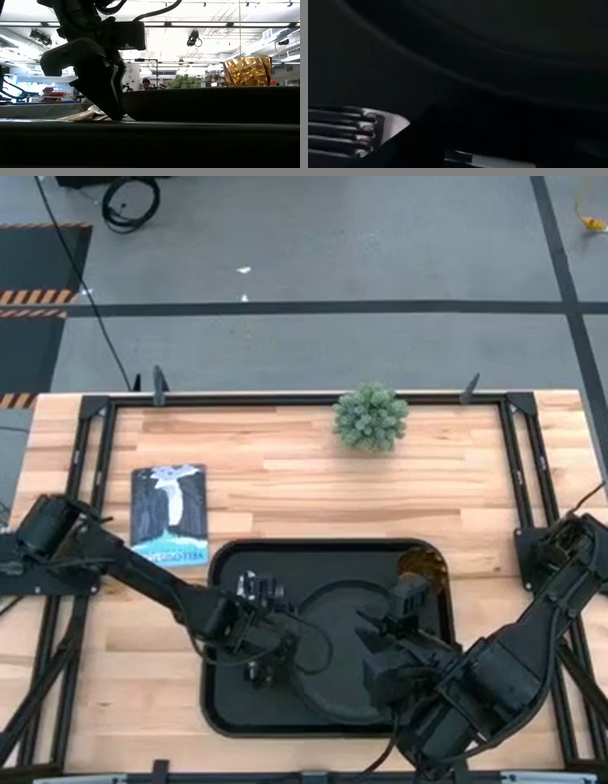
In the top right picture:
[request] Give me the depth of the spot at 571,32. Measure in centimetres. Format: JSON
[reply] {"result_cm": 10.4}
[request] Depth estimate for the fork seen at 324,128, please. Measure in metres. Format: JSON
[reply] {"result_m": 0.124}
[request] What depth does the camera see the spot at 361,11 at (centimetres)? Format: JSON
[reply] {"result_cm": 10.9}
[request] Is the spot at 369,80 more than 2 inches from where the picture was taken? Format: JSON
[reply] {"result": true}
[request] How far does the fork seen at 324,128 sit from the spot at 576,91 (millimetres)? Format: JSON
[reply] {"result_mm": 105}
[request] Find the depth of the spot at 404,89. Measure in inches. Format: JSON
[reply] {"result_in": 4.7}
